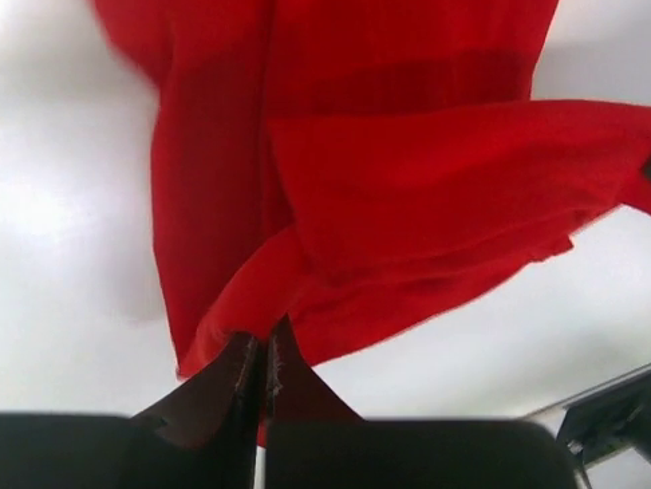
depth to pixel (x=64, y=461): 3.1 centimeters
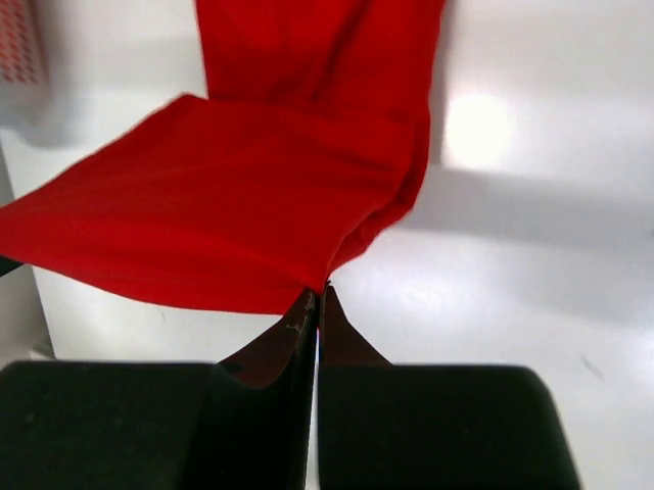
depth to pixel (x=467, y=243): 27.7 centimeters
